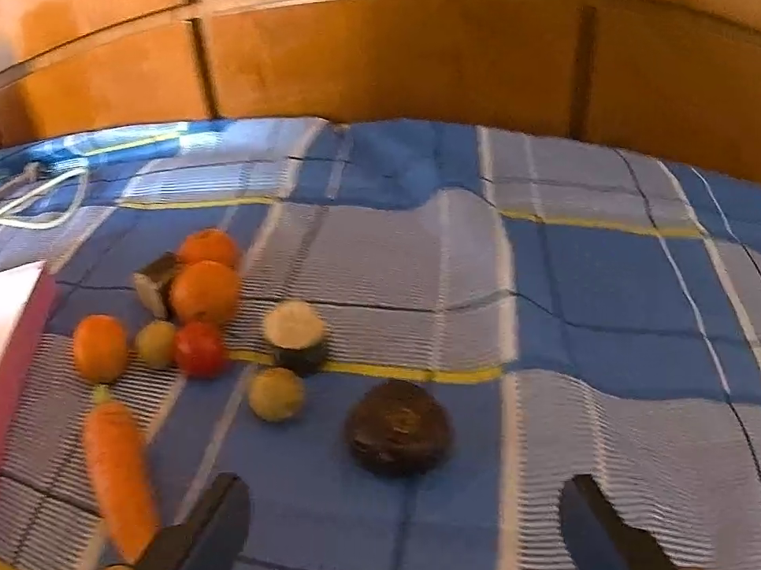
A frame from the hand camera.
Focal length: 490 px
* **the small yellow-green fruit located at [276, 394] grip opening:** 1.0 inches.
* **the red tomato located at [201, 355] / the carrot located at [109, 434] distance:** 2.6 inches.
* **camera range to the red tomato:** 9.1 inches.
